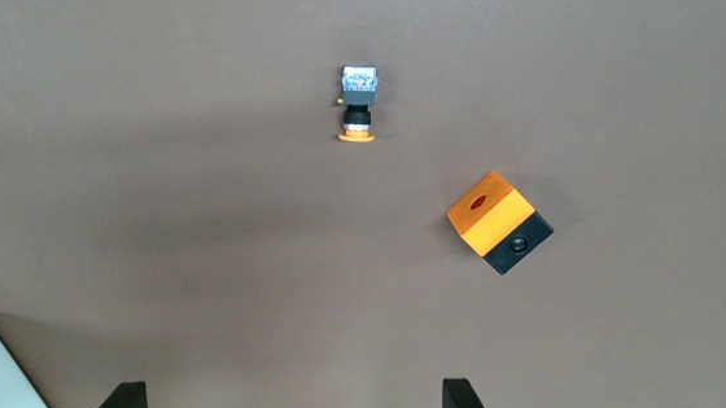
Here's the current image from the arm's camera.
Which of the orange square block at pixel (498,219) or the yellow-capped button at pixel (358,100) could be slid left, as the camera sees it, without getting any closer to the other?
the yellow-capped button
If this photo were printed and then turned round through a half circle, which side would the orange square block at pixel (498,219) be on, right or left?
left
